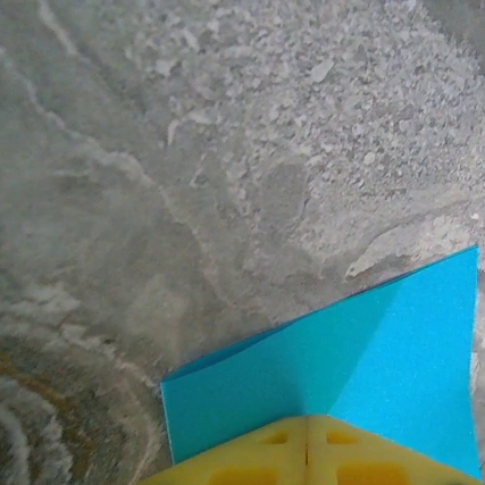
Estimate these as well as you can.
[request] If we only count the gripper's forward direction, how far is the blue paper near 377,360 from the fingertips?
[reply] Estimated 1.8 centimetres.
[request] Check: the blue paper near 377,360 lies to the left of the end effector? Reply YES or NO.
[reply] NO.
